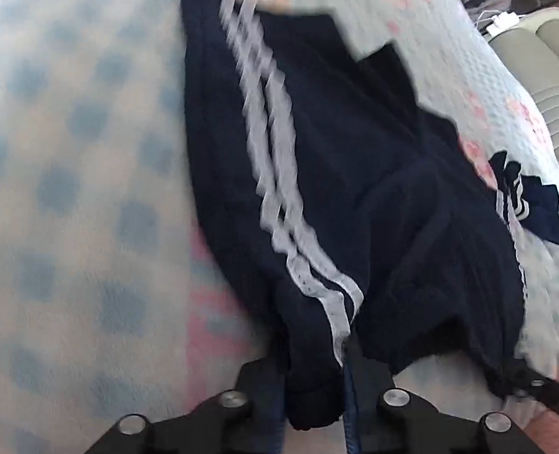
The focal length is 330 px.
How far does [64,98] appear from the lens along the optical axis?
9.8 centimetres

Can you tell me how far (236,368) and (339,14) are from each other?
38.0 cm

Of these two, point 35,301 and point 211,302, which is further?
point 211,302

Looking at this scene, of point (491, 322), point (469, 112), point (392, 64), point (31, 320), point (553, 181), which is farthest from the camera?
point (553, 181)

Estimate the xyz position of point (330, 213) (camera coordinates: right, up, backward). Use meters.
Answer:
(0.022, 0.006, -0.147)

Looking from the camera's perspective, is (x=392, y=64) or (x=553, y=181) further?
(x=553, y=181)

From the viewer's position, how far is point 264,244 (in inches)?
4.86

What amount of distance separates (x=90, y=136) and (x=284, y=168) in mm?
81

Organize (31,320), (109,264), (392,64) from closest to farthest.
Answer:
1. (31,320)
2. (109,264)
3. (392,64)

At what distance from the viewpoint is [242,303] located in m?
0.119

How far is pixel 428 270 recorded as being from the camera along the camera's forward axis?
16.6 centimetres

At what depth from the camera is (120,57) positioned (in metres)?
0.121

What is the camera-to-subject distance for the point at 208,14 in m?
0.166

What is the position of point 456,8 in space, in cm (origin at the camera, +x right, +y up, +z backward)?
(57.7, 76.8, -84.5)

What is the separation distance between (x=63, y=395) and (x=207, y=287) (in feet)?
0.205

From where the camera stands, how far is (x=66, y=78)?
0.100 meters

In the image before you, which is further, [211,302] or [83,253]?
[211,302]

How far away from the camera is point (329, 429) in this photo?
120 mm

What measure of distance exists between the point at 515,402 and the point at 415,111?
27.6 centimetres

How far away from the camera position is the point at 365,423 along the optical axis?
69 mm

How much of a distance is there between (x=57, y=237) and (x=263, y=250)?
0.072 m

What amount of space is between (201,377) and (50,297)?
0.181 ft

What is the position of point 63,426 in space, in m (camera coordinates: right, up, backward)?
(-0.066, -0.056, -0.070)
